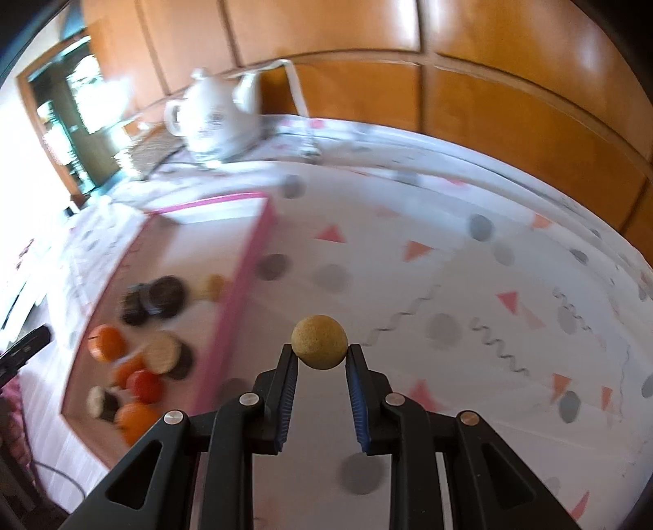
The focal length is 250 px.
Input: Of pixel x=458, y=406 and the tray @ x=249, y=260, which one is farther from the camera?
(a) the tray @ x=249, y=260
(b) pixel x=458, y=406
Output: a
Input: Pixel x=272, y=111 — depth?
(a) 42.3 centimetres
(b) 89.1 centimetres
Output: a
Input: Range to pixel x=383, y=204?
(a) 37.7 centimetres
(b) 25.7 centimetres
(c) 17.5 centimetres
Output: b
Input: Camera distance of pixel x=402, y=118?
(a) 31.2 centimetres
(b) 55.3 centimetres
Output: a
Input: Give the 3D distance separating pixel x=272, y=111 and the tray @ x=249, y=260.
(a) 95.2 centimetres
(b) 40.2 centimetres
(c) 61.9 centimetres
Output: b
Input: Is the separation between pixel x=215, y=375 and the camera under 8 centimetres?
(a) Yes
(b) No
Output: b
